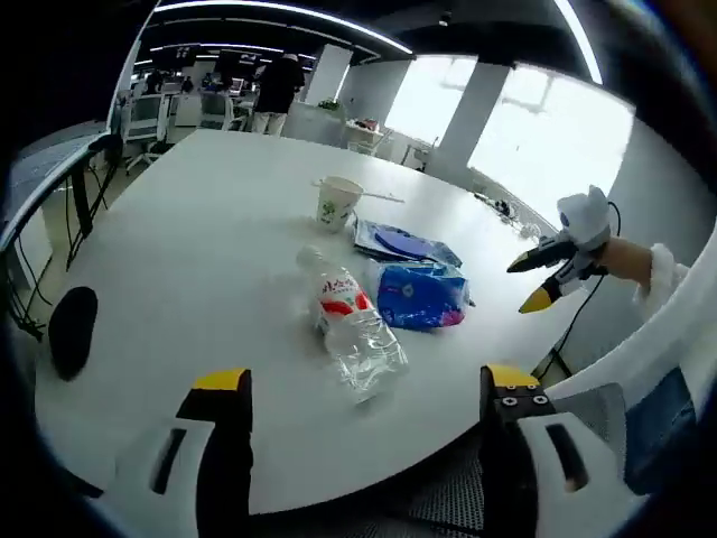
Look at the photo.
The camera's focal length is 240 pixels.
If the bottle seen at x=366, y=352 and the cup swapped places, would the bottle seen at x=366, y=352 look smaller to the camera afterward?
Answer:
yes
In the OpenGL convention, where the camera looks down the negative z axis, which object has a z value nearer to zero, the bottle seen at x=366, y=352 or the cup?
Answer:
the bottle
